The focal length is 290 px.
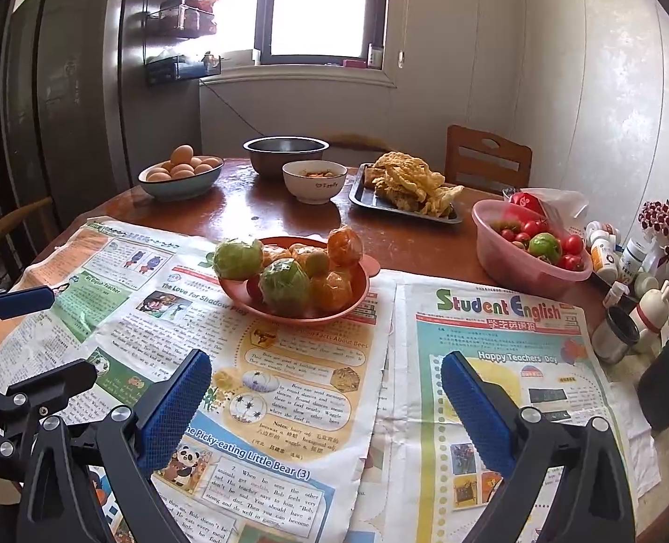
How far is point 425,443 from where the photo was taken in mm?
179

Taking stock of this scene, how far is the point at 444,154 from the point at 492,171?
0.278m

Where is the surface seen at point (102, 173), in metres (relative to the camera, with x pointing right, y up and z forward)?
(-0.759, 0.328, 0.676)

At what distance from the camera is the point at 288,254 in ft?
0.995

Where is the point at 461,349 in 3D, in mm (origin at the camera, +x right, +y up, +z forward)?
(125, -76, 255)

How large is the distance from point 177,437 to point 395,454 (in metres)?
0.158

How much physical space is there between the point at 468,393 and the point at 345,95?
1322 mm

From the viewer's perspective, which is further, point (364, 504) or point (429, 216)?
point (429, 216)

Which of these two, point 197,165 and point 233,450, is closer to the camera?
point 233,450

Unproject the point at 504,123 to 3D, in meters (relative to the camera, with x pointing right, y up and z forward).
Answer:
(0.853, 0.740, 1.112)

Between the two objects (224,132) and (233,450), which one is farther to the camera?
(224,132)

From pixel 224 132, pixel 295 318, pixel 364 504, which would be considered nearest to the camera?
pixel 364 504

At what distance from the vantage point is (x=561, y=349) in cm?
25.2

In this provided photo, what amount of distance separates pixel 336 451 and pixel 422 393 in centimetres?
8.6

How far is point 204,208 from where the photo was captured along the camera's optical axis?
0.460 m

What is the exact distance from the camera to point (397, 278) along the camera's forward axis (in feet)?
1.106

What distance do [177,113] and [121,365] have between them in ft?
3.796

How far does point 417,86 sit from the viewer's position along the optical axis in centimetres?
106.3

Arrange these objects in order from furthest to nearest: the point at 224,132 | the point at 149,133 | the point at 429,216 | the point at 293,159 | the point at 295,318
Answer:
the point at 224,132 > the point at 149,133 > the point at 293,159 > the point at 429,216 > the point at 295,318

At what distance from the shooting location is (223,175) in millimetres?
616

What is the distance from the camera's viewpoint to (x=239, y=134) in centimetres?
121.4

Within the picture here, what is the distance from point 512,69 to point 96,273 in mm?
1687

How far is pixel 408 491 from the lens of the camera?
0.148 meters
